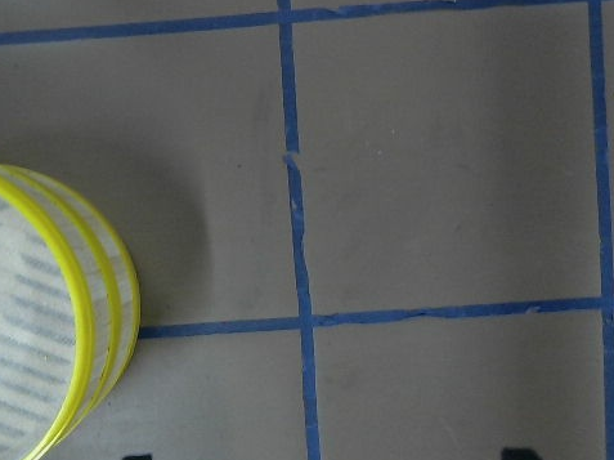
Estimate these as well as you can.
### how far apart the surface at (1,291) and the surface at (397,443)
315 millimetres.

### Is it the surface at (595,307) or the surface at (72,393) that's closer to the camera?
The surface at (72,393).

### distance from camera to the surface at (270,388)?
472 millimetres.

### Which is nearest the camera out of the surface at (1,291) and the surface at (58,187)?
The surface at (1,291).

### Along the viewing direction, how far away is the surface at (259,451)?
473 millimetres.

### What's the range from the camera to the surface at (397,443)?
476 millimetres.

